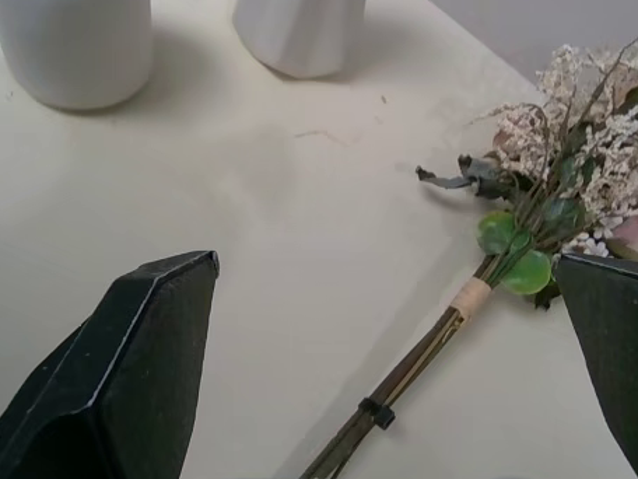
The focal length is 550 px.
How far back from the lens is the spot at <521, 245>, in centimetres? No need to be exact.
I'd estimate 27 cm.
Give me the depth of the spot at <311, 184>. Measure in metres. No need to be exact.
Around 0.31 m.
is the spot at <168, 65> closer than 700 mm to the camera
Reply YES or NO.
YES
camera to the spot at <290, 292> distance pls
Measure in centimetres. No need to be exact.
It's 27 cm away.
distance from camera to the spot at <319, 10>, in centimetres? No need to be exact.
It's 30 cm away.
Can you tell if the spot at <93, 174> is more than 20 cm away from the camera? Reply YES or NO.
YES
